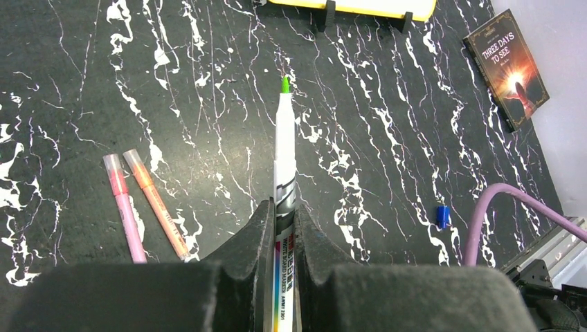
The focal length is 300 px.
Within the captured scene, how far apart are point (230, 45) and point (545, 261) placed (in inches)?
27.11

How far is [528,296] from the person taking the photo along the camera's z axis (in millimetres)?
484

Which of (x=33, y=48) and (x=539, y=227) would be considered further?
(x=539, y=227)

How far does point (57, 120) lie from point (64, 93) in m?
0.027

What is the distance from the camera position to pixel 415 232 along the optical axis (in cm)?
44.1

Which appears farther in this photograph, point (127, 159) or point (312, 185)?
point (312, 185)

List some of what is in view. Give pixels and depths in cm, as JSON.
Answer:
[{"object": "white pen", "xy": [284, 152], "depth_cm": 12.8}, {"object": "small blue pen cap", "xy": [442, 216], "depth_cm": 45.8}, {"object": "orange pen", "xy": [156, 204], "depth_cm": 29.1}, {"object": "pink pen", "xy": [123, 207], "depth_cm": 27.8}]

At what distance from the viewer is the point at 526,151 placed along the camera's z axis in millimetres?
596

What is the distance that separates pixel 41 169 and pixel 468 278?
0.333 m

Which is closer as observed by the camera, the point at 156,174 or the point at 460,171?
the point at 156,174

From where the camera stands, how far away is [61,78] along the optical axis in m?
0.280

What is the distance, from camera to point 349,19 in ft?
1.460

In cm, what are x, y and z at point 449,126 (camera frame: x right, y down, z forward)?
(27.5, -7.3, 50.6)

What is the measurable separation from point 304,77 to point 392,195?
20.8 centimetres

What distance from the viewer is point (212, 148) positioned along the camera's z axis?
33.1cm

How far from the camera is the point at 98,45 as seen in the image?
0.974 ft

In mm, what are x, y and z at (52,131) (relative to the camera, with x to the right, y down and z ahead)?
(-216, -34, 271)

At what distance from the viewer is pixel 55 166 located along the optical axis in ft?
0.880
